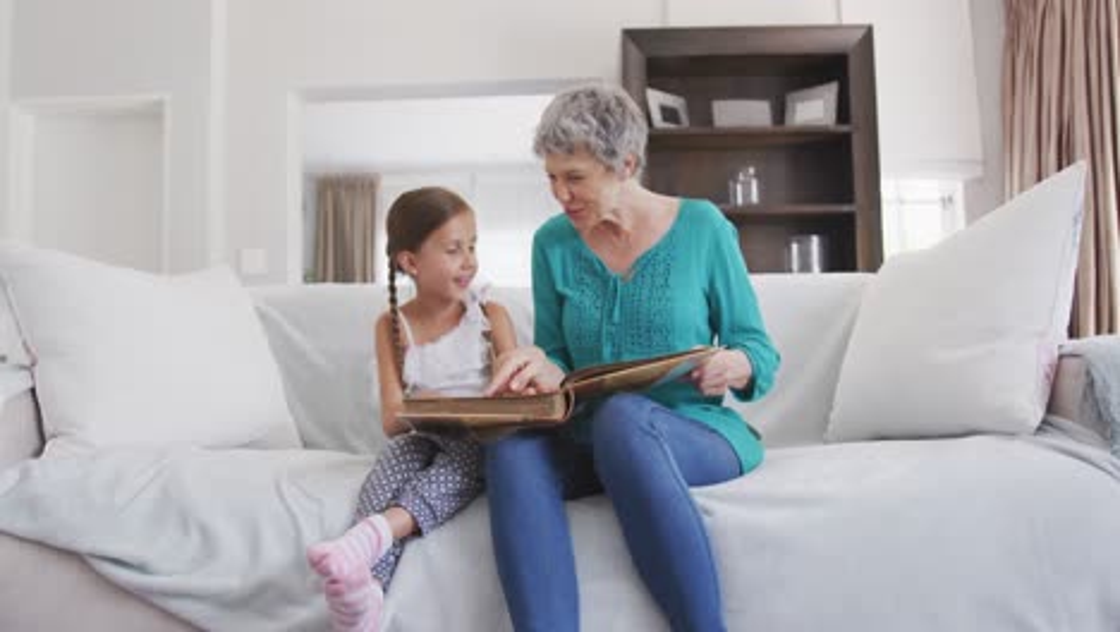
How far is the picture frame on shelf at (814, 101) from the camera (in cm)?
337.5
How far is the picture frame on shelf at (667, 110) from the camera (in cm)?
336.7
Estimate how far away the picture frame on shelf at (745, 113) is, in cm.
343.8
